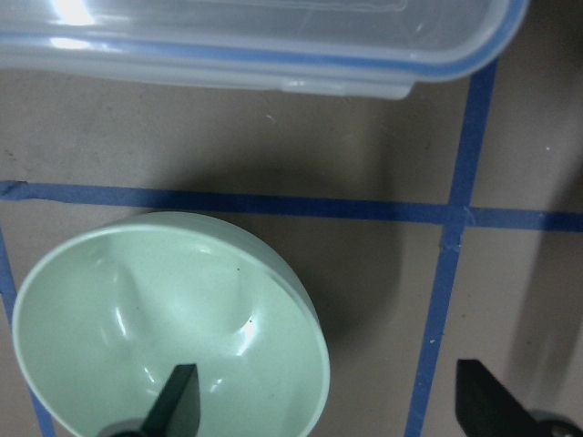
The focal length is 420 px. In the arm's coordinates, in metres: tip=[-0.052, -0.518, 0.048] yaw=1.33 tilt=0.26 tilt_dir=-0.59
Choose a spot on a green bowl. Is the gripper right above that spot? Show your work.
Green bowl: pixel (148, 293)
Going straight down, the gripper lands at: (324, 356)
Error right in the picture ≈ -0.095 m
Error up in the picture ≈ -0.006 m, ignoring height (the point only appears above the landing spot because of the viewpoint)
Picture right, in the arm's axes = (cos(yaw), sin(yaw)) = (cos(1.33), sin(1.33)) = (0.238, 0.971)
Picture up, in the arm's axes = (-sin(yaw), cos(yaw)) = (-0.971, 0.238)
Move = error right * picture right + error up * picture up = -0.095 * (0.238, 0.971) + (-0.006) * (-0.971, 0.238) = (-0.017, -0.094) m
New position = tip + move = (-0.052, -0.518) + (-0.017, -0.094) = (-0.069, -0.612) m
Length of the move = sqrt((-0.017)^2 + (-0.094)^2) = 0.096 m
Lined up (within 0.02 m)? 0.096 >= 0.02, so no
